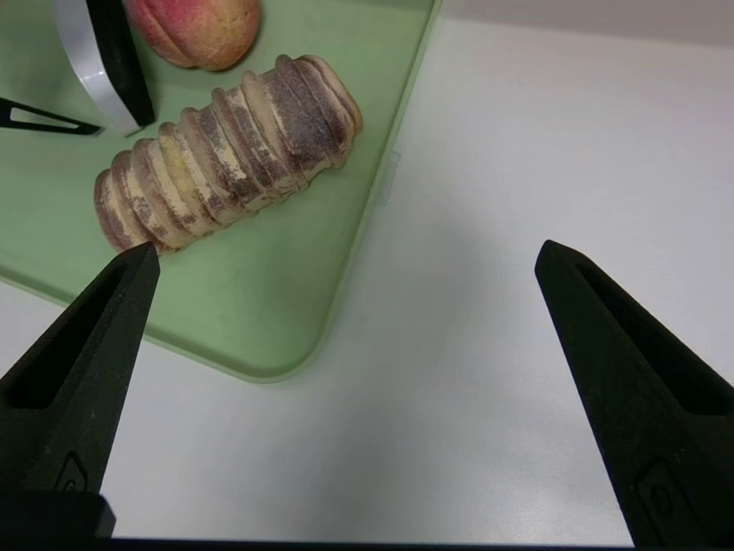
Q1. I'm curious how wide the striped bread roll seen at (246, 150) is.
1) 0.105 m 2) 0.063 m 3) 0.293 m 4) 0.176 m
A1. 2) 0.063 m

Q2. In three-dimensional space, how far apart are the peach seen at (198, 31) and the striped bread roll seen at (246, 150)?
1) 0.075 m 2) 0.025 m 3) 0.130 m 4) 0.043 m
A2. 1) 0.075 m

Q3. Please estimate the real-world length of the striped bread roll seen at (246, 150), taking its longest visible dimension.
1) 0.285 m 2) 0.148 m 3) 0.077 m 4) 0.040 m
A3. 2) 0.148 m

Q4. I'd like the distance from the camera to the peach seen at (198, 31).
1) 0.262 m 2) 0.147 m 3) 0.469 m 4) 0.838 m
A4. 1) 0.262 m

